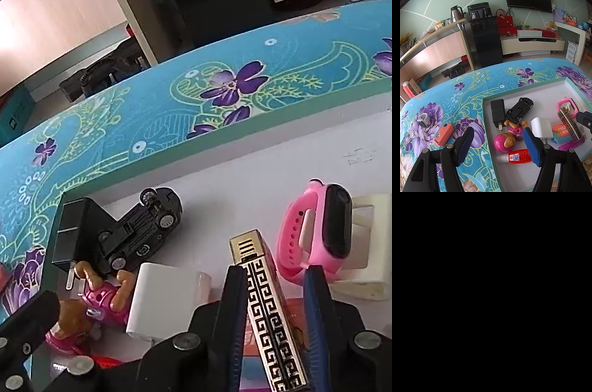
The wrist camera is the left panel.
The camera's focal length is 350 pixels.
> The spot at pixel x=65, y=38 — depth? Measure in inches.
It's 52.8 in away.
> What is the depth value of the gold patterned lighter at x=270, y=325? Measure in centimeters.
Somewhere near 13.7 cm.
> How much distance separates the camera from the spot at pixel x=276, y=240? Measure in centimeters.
20.9 cm.
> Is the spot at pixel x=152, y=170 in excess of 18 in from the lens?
no
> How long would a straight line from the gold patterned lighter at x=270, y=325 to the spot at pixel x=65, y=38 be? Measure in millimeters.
Close to 1546 mm.
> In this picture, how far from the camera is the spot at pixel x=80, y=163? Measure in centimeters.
Depth: 35.5 cm.
